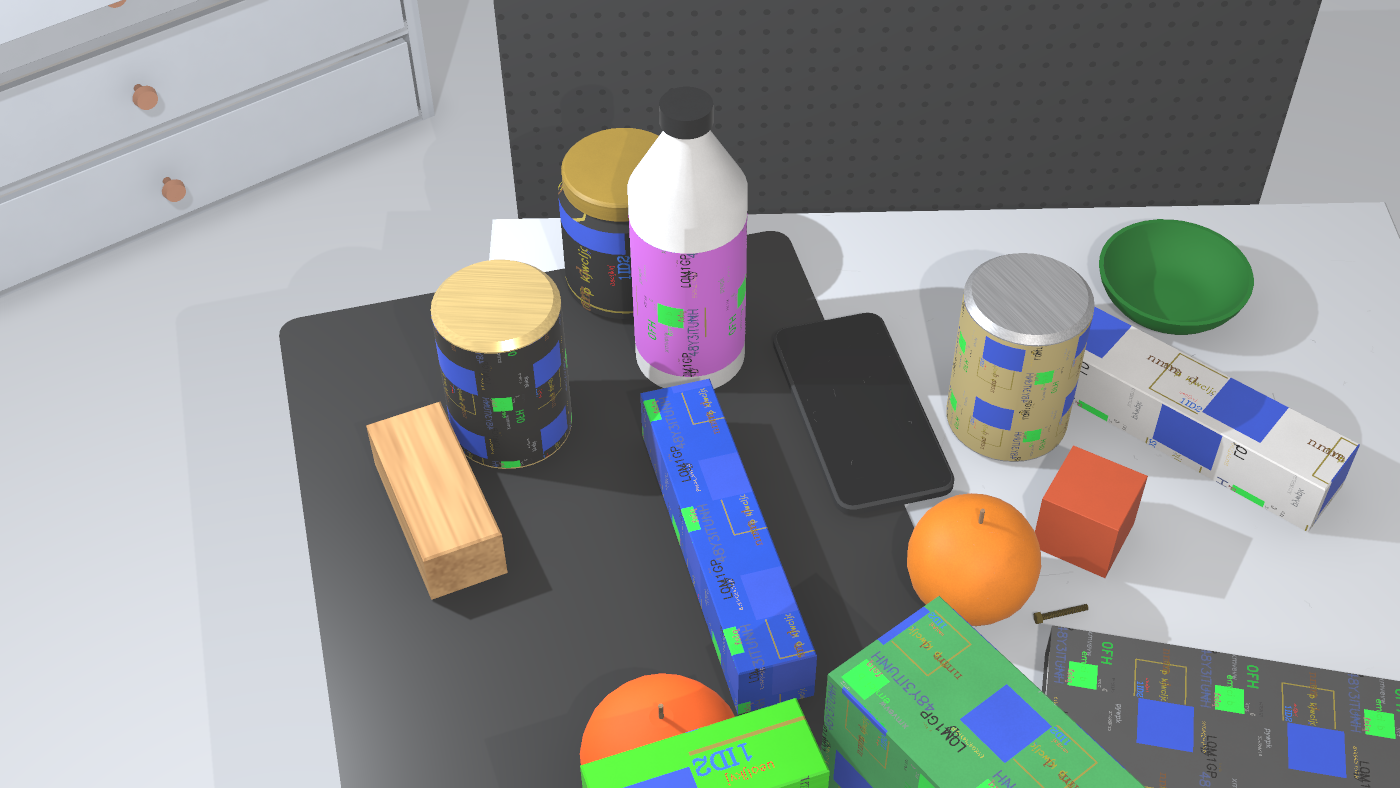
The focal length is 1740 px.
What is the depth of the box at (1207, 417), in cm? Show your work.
Real size ≈ 5.7 cm
Opposite edges: (1183, 463), (1228, 377)
Apparent size = √((1228 - 1183)² + (463 - 377)²) = 97 px
Distance from the camera = focal length × real size / apparent size = 1740 × 5.7 / 97 = 102.2 cm
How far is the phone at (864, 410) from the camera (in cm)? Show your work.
Real size ≈ 7.5 cm
Opposite edges: (807, 433), (915, 391)
Apparent size = √((915 - 807)² + (433 - 391)²) = 116 px
Distance from the camera = focal length × real size / apparent size = 1740 × 7.5 / 116 = 112.5 cm
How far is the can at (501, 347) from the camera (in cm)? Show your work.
Real size ≈ 12.5 cm
Opposite edges: (489, 260), (518, 467)
Apparent size = √((518 - 489)² + (467 - 260)²) = 209 px
Distance from the camera = focal length × real size / apparent size = 1740 × 12.5 / 209 = 104.1 cm
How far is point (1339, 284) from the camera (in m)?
1.150
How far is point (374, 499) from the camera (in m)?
1.034
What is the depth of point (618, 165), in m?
1.079
